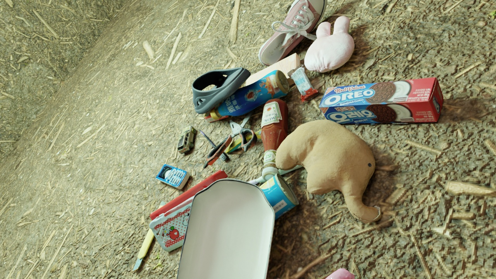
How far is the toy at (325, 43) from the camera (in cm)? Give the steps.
Edges: (345, 16), (319, 72)
Physical size ~ 14.5 cm
Size in the image = sqrt((345 - 319)**2 + (72 - 16)**2) = 62 px
Focal length ~ 360 px
Depth = focal length * physical size / size in the image = 360 * 14.5 / 62 = 84.2 cm
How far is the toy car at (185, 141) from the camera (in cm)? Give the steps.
Edges: (190, 126), (183, 153)
Physical size ~ 7.9 cm
Size in the image = sqrt((190 - 183)**2 + (153 - 126)**2) = 28 px
Depth = focal length * physical size / size in the image = 360 * 7.9 / 28 = 101.6 cm
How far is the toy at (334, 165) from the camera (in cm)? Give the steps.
Edges: (277, 147), (381, 216)
Physical size ~ 21.5 cm
Size in the image = sqrt((381 - 277)**2 + (216 - 147)**2) = 125 px
Depth = focal length * physical size / size in the image = 360 * 21.5 / 125 = 61.9 cm
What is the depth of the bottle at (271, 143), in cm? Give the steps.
Edges: (273, 98), (273, 175)
Physical size ~ 16.2 cm
Size in the image = 175 - 98 = 77 px
Depth = focal length * physical size / size in the image = 360 * 16.2 / 77 = 75.7 cm
